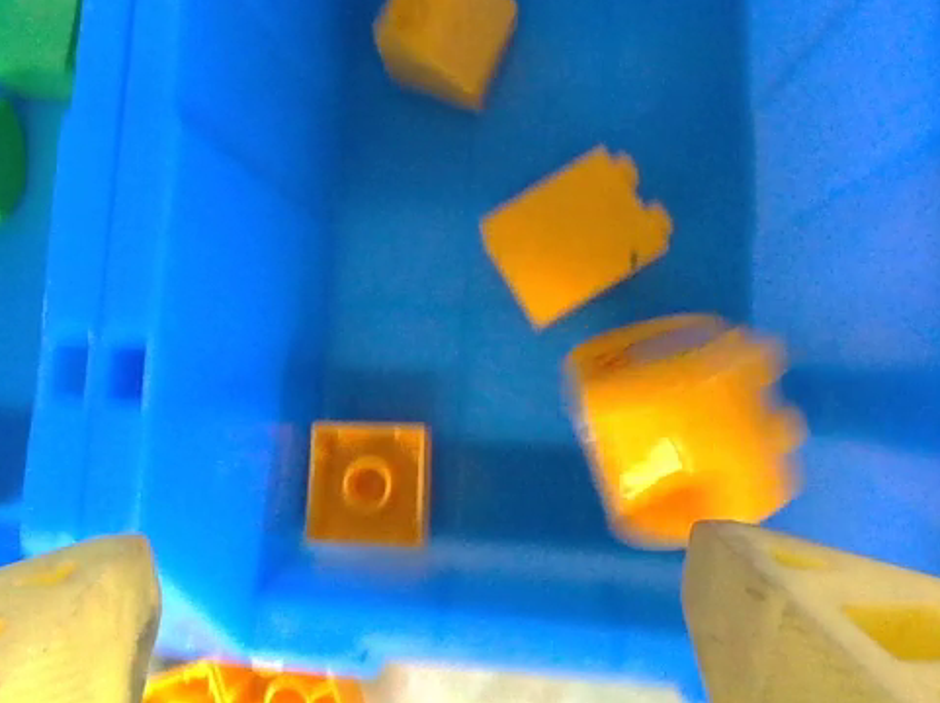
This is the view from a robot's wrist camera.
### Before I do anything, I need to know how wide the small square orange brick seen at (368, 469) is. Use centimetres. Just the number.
3.3

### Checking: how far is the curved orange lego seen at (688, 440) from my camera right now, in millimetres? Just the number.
160

